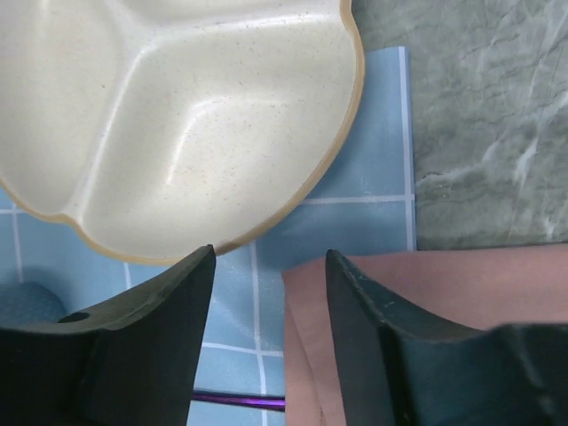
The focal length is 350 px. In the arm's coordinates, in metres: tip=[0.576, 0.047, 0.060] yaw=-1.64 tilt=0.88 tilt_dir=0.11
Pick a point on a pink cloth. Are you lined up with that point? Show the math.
Pink cloth: pixel (480, 288)
Where the gripper would land, going straight down: (287, 247)
Error right in the image ≈ 0.093 m
Error up in the image ≈ -0.016 m
Image right, in the arm's axes = (cos(yaw), sin(yaw)) = (cos(-1.64), sin(-1.64)) = (-0.069, -0.998)
Image up, in the arm's axes = (-sin(yaw), cos(yaw)) = (0.998, -0.069)
Move = error right × image right + error up × image up = 0.093 × (-0.069, -0.998) + (-0.016) × (0.998, -0.069) = (-0.022, -0.092) m
New position = tip + move = (0.576, 0.047) + (-0.022, -0.092) = (0.554, -0.045) m
Length of the move = √((-0.022)² + (-0.092)²) = 0.095 m
Lined up (within 0.02 m)? 0.095 ≥ 0.02, so no
